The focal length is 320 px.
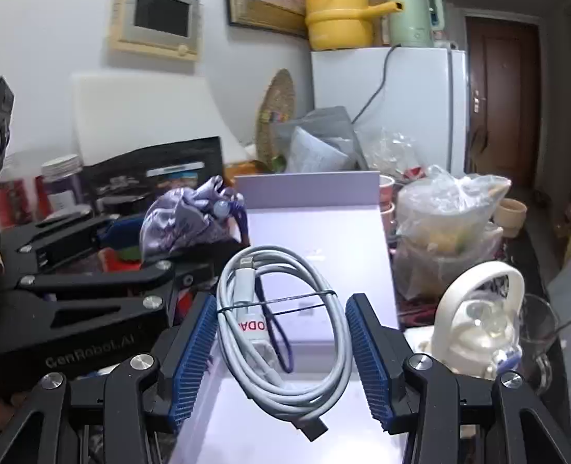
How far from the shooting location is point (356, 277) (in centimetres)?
40.6

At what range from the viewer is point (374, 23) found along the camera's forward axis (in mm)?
889

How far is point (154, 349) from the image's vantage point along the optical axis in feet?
0.282

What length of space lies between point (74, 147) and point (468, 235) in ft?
2.141

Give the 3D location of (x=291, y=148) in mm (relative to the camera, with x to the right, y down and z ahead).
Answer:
(12, -173, 647)

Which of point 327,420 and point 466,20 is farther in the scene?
point 466,20

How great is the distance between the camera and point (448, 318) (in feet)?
0.712

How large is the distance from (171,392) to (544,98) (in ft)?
12.962

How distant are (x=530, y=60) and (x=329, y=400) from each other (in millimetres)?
4024

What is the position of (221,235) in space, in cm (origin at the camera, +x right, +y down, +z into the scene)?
(-2.9, 0.2, 14.3)

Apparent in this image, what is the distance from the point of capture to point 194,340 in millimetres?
89

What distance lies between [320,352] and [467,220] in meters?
0.276

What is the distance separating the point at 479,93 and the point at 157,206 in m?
3.879

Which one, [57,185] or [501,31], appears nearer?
[57,185]

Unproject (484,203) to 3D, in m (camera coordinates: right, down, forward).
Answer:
(0.287, -0.037, 0.396)

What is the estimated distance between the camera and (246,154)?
66.9 cm

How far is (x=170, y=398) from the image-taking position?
68mm

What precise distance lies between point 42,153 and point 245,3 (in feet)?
2.013

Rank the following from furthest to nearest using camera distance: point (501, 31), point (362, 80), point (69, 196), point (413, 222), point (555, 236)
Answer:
point (501, 31) → point (555, 236) → point (362, 80) → point (413, 222) → point (69, 196)

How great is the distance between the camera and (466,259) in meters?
0.442

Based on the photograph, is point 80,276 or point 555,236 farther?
point 555,236

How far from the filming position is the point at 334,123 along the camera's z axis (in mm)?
584

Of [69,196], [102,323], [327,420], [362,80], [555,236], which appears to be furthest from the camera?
[555,236]
